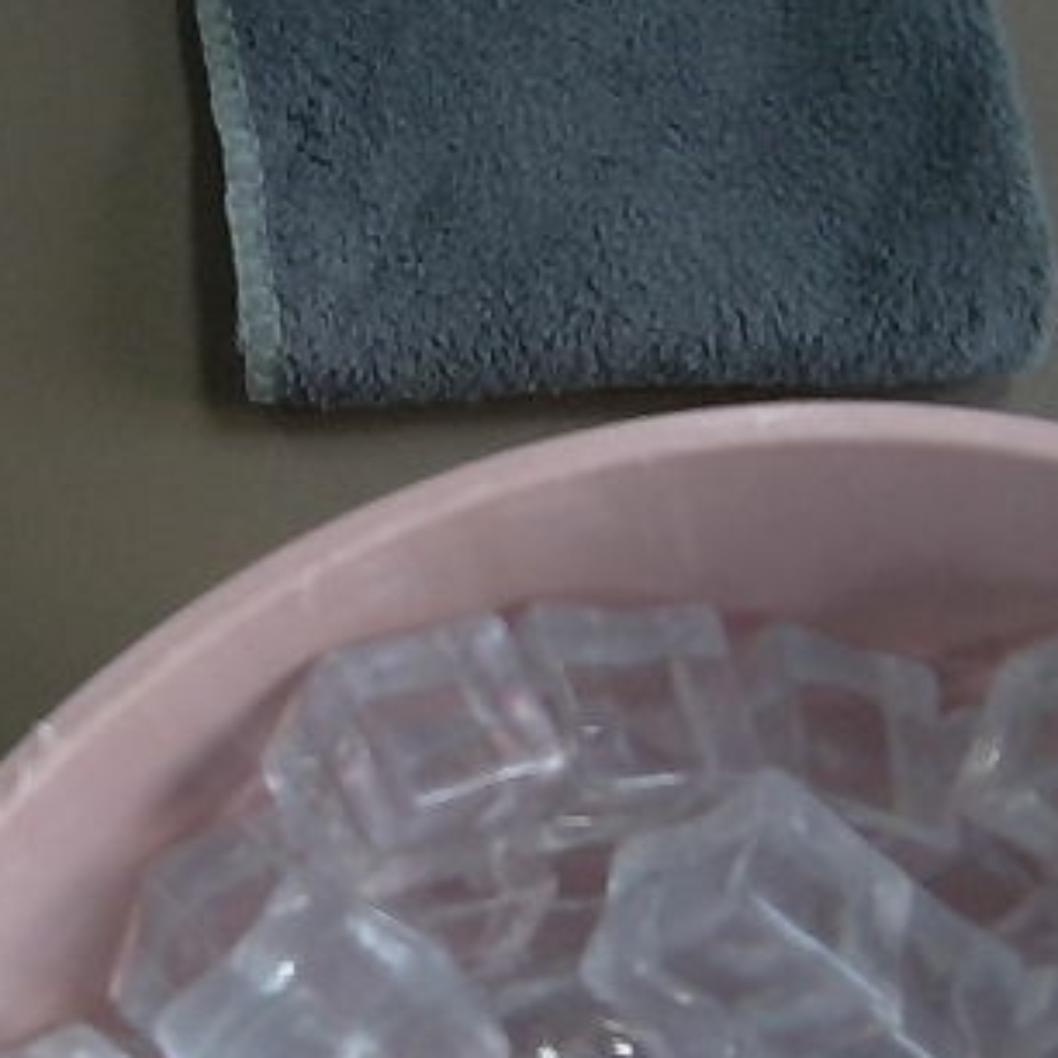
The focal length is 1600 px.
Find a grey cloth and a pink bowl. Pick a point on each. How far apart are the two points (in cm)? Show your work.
Grey cloth: at (610, 77), depth ≈ 24.5 cm
Pink bowl: at (879, 523), depth ≈ 15.4 cm
Difference in the image plane ≈ 7.3 cm
Depth difference = 24.5 - 15.4 = 9.1 cm
Straight-line distance = sqrt(difference in the image plane^2 + depth difference^2) = sqrt(7.3^2 + 9.1^2) = 11.7 cm
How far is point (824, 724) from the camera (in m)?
0.17
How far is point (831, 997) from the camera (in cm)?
16.5
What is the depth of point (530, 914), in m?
0.17
